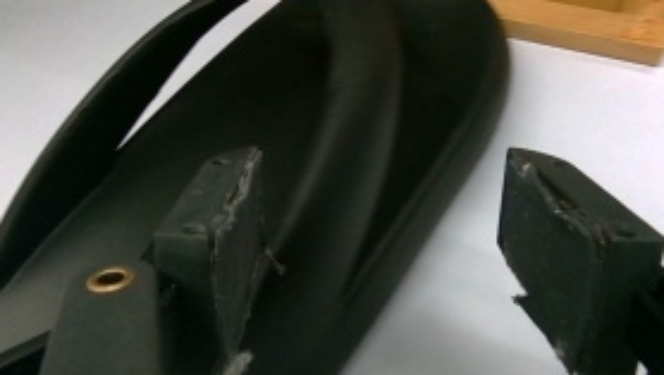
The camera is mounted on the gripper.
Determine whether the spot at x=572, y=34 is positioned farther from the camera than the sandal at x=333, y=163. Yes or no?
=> Yes.
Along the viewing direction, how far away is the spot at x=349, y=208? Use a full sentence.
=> The spot at x=349, y=208 lies at roughly 13.2 centimeters from the camera.
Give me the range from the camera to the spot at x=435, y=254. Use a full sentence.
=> The camera is separated from the spot at x=435, y=254 by 17.3 centimeters.
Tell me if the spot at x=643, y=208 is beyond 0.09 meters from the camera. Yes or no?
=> Yes.
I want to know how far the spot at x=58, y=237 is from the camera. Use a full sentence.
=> The spot at x=58, y=237 has a depth from the camera of 17.6 centimeters.
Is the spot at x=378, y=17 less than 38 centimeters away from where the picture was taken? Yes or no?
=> Yes.
